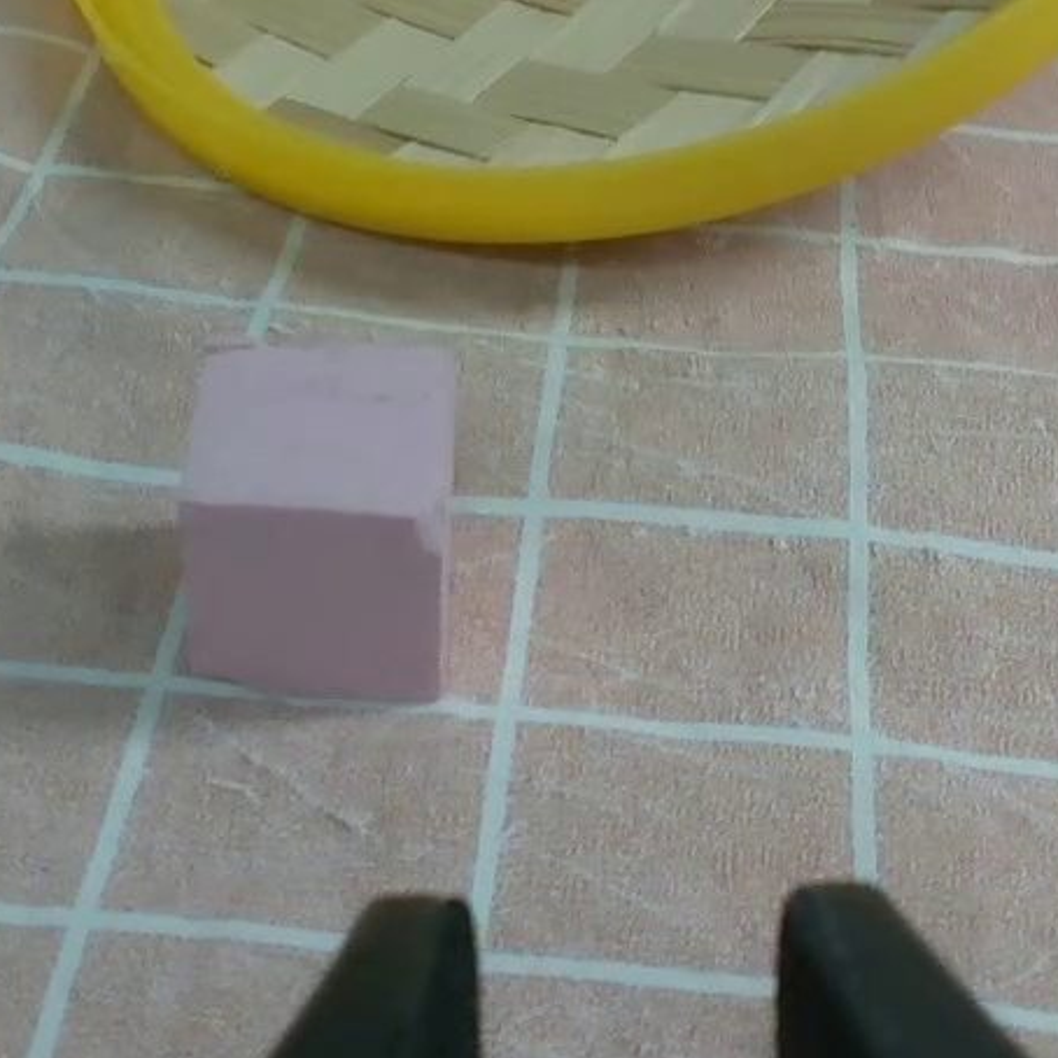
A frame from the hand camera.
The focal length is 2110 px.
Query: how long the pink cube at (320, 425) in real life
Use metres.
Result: around 0.05 m
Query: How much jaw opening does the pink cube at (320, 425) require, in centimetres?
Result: around 3 cm
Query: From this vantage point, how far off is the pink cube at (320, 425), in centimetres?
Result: around 27 cm
